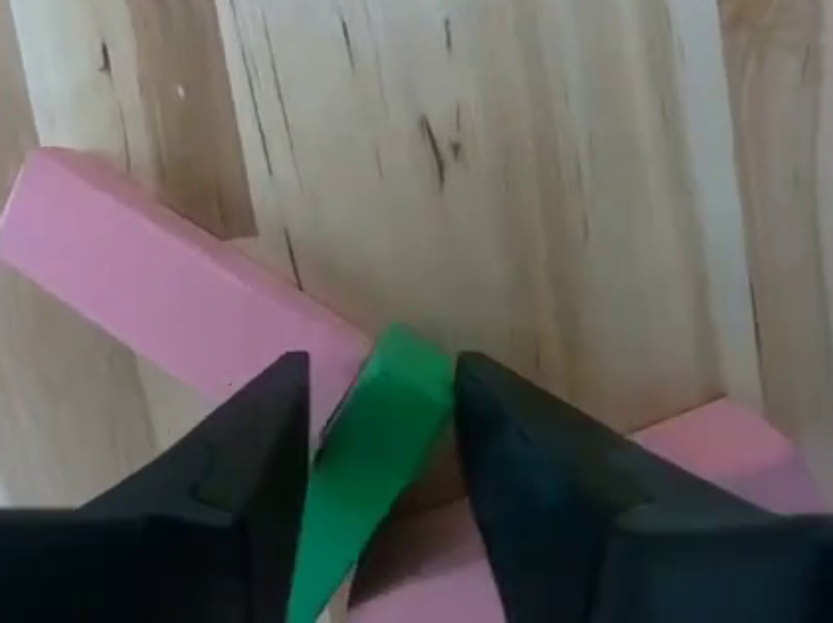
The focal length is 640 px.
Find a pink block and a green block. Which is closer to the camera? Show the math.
Pink block: pixel (117, 256), depth: about 11.9 cm
Green block: pixel (398, 406), depth: about 9.9 cm
Depths: 9.9 < 11.9
Closer: green block
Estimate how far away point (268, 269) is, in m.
0.129
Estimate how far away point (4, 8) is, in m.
0.133
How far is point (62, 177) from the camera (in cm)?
12.1
